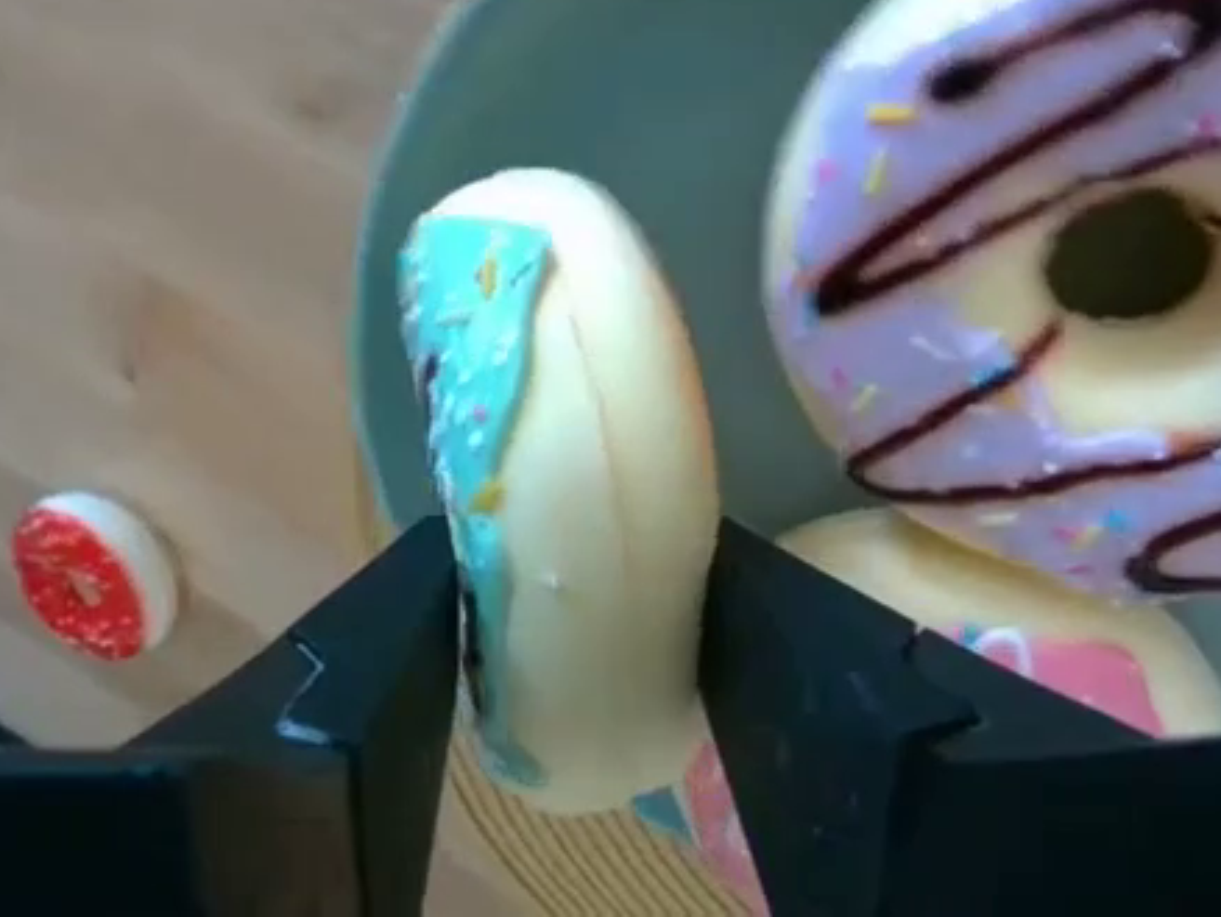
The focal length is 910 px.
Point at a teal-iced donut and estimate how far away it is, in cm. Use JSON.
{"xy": [550, 444], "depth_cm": 8.9}
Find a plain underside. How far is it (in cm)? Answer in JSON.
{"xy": [662, 497], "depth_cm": 9.0}
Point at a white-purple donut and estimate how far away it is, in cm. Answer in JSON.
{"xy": [1124, 246], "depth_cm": 10.6}
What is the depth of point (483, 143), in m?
0.138
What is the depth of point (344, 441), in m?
0.200
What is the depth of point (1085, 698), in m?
0.118
